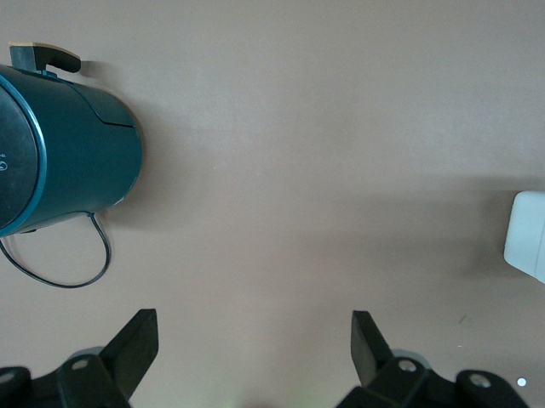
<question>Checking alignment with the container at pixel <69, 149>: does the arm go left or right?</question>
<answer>Left.</answer>
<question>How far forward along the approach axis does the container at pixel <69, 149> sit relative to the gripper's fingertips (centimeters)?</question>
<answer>25.4 cm.</answer>
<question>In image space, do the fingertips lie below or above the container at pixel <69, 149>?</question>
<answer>Below.</answer>
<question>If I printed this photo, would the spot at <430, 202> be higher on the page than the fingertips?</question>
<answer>Yes.</answer>
